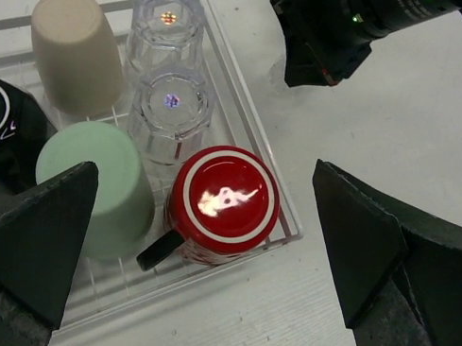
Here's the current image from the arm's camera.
Prompt: How far do I need to slide sideways to line up with the mint green cup located at [125, 205]? Round it. Reply in plain English.
Response: Should be 2 inches left.

Prompt: What forward distance along the gripper's pointing direction separates the fingertips from the mint green cup located at [125, 205]? Round it. Reply in plain English.
Response: The mint green cup located at [125, 205] is 1 inch ahead.

Prompt: Let me know if the dish rack located at [108, 288] or the red mug located at [221, 208] is nearer to the fingertips. Reply in plain English.
Response: It's the red mug.

